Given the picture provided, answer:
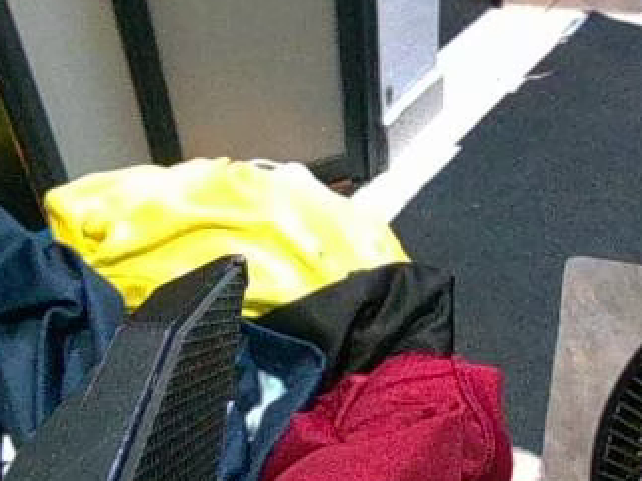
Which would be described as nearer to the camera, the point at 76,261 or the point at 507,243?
the point at 76,261

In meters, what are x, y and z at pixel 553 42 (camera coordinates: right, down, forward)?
(0.495, -0.421, 1.651)

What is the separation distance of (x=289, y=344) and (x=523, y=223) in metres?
0.918

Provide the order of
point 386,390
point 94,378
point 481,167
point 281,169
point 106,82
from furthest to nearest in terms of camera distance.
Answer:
1. point 481,167
2. point 106,82
3. point 281,169
4. point 386,390
5. point 94,378

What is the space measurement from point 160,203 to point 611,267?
87.7 centimetres

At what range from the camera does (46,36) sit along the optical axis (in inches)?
38.05

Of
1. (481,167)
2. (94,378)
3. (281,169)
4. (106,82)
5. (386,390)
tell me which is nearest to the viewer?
(94,378)

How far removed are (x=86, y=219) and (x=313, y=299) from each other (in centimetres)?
16.0

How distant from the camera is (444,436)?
340mm

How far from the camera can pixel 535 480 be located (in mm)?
712

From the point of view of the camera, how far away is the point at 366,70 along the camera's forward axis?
1230mm

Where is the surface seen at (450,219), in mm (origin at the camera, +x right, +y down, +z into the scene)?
(208, -34, 1278)

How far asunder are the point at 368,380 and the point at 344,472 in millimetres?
70

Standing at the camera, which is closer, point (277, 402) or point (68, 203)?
point (277, 402)

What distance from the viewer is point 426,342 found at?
41.3cm

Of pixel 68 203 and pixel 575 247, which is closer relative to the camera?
pixel 68 203

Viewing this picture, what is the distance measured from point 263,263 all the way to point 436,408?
0.122 metres

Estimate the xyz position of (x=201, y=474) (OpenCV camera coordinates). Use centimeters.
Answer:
(-1.4, 2.7, 10.0)

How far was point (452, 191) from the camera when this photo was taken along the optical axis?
1.325 meters

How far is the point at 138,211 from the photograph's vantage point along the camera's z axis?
1.532ft

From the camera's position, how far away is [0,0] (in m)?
0.887

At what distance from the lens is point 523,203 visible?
50.79 inches

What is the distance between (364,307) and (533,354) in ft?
2.362
